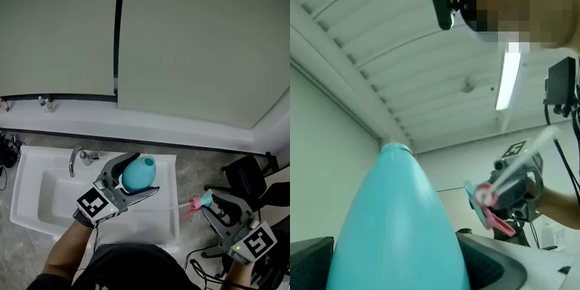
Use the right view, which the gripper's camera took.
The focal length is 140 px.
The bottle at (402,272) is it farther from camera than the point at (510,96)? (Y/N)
N
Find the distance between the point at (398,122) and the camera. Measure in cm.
233.4 centimetres
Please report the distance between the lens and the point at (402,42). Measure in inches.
51.9 inches
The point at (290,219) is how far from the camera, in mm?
450 millimetres
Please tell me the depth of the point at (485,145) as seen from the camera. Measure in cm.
285.8 centimetres
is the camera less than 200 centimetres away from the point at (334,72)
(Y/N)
Y
